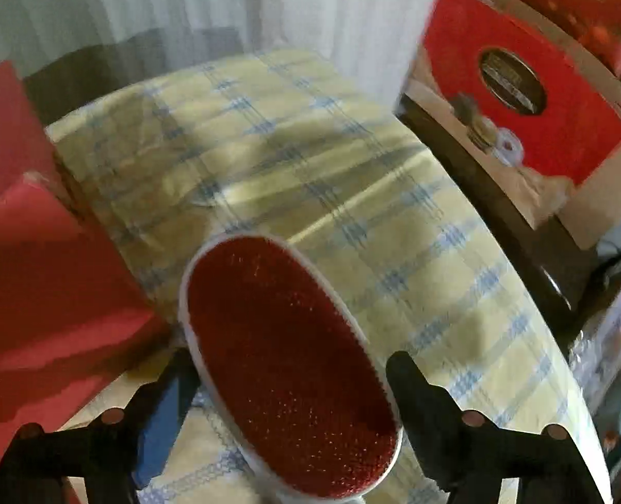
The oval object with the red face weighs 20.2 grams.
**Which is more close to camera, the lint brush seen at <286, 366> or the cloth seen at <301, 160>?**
The lint brush

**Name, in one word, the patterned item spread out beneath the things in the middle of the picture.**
Tablecloth

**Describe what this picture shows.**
A black two-fingered gripper is around an oval object with a dark red face and a pale rim, above a yellow and blue checked cloth with red boxes or packages nearby.

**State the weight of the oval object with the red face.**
The oval object with the red face weighs 20.2 grams.

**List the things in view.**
A red oval brush-like object with a pale rim, a yellow and blue checked cloth, a red box-like object on the left, a red and brown package at the top right, and black gripper fingers.

